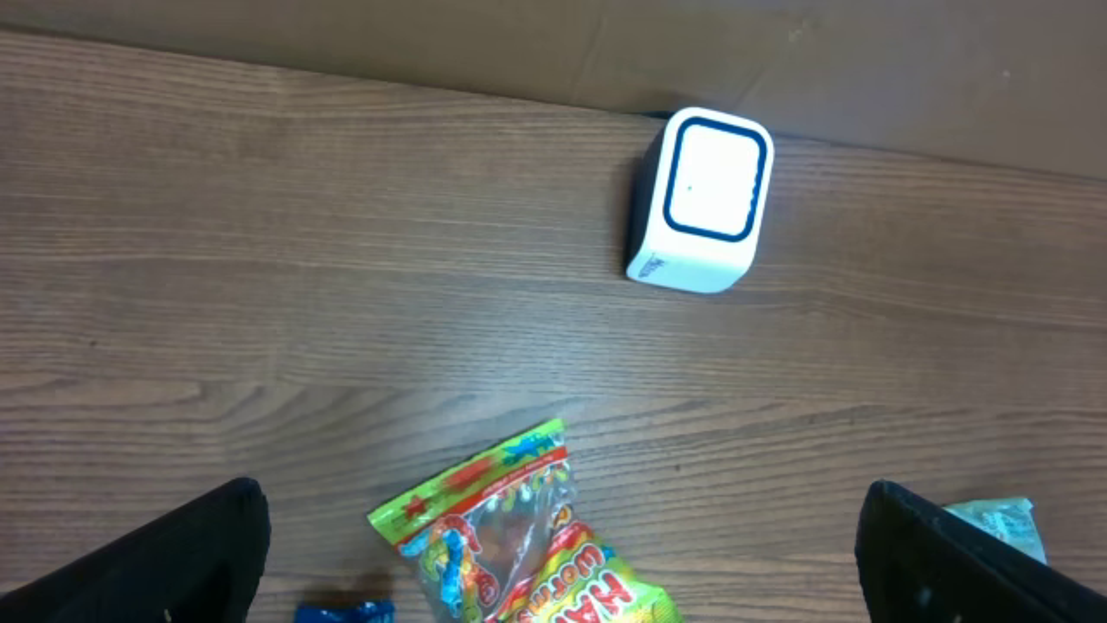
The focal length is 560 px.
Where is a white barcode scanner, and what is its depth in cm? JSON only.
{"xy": [701, 187], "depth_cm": 41.5}
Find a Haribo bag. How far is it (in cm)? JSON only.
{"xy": [512, 563], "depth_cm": 35.9}
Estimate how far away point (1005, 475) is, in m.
0.498
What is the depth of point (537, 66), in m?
0.453
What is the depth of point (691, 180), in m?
0.414
